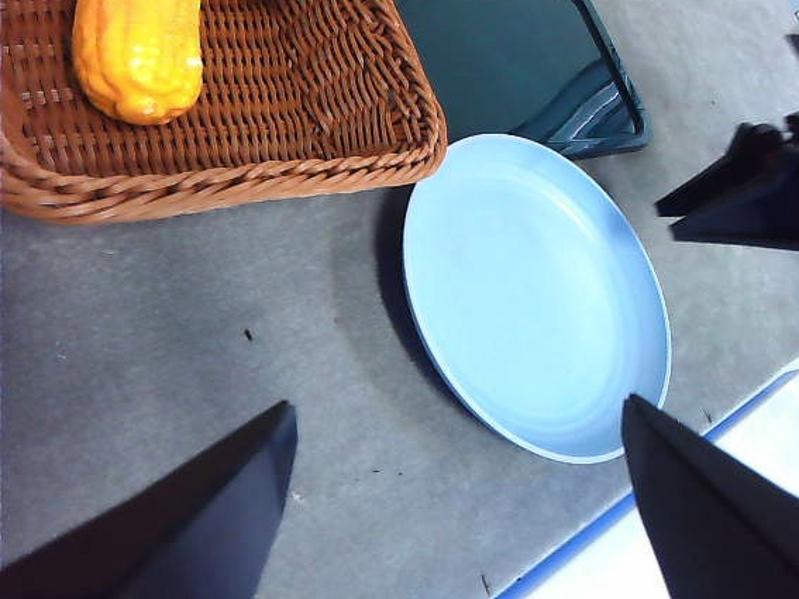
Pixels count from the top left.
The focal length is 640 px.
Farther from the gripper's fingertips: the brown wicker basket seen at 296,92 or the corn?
brown wicker basket
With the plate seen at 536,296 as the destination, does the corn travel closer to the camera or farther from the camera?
farther
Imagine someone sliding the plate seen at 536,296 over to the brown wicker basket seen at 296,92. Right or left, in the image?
left
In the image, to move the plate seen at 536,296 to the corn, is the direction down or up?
up
